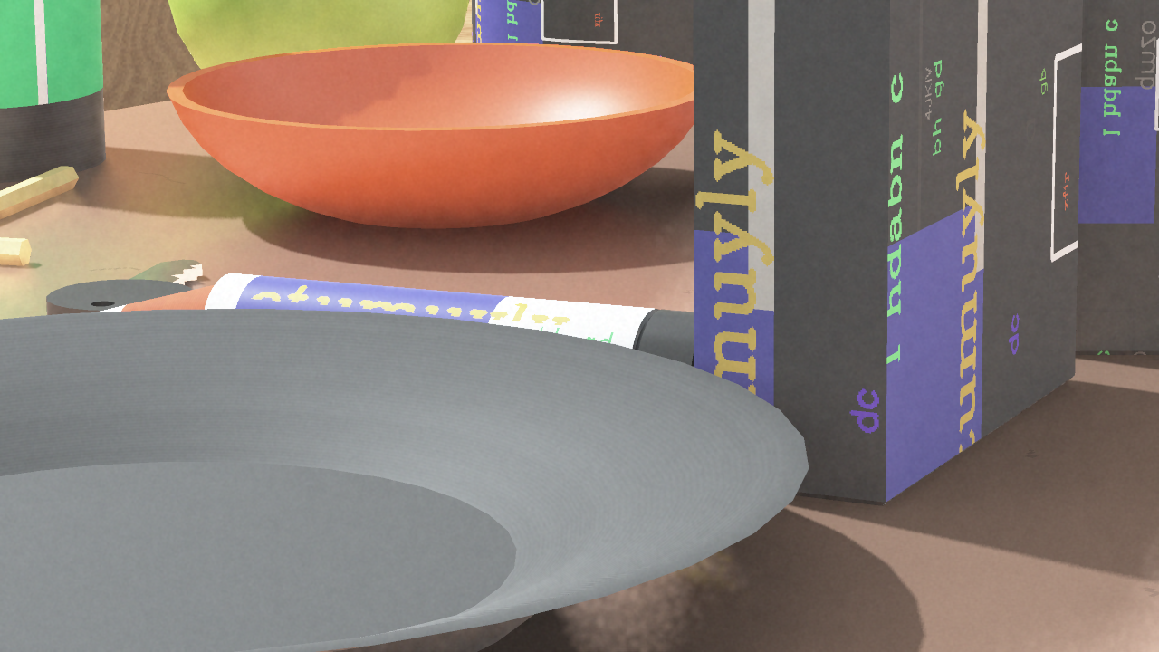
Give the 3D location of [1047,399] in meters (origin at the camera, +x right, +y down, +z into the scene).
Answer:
(0.070, 0.011, 0.537)

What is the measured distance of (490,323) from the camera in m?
0.513

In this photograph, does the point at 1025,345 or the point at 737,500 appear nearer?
the point at 737,500

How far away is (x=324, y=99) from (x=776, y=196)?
257 mm

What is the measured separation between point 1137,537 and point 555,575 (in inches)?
3.48

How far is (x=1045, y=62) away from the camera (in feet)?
1.714

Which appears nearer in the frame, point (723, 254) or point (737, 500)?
point (737, 500)

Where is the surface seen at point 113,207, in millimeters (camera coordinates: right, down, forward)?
(-89, -23, 690)

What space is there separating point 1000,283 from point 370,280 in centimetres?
14.6

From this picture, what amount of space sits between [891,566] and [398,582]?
0.210 ft

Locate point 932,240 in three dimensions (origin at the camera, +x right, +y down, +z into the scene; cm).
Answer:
(4.8, -1.2, 48.7)

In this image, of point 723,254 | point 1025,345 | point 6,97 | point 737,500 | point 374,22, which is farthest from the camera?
point 374,22

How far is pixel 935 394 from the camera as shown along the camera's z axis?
1.620 feet

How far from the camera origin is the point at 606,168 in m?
0.654

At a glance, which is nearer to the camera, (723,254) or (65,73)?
(723,254)

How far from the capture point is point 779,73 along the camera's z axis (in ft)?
1.556

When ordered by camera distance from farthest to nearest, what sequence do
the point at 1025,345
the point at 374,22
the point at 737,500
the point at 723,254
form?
1. the point at 374,22
2. the point at 1025,345
3. the point at 723,254
4. the point at 737,500

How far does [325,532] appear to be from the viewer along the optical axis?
45.8cm

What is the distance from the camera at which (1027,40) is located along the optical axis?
0.514m

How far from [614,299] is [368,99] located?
5.30 inches

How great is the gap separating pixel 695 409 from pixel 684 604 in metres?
0.038

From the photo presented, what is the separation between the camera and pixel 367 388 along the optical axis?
1.644ft

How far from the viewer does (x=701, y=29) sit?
18.82 inches
